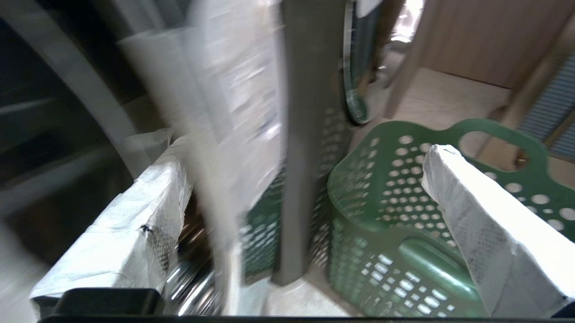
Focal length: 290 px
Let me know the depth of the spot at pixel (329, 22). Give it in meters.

0.259 meters, roughly.

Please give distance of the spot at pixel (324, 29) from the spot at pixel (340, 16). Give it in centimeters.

2.5 centimeters or so.

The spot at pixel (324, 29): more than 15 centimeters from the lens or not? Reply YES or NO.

YES

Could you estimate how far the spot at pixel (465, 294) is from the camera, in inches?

I'd say 12.4 inches.

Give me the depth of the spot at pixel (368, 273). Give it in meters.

Looks like 0.415 meters.

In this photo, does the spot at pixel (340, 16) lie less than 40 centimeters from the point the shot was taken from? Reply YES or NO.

YES

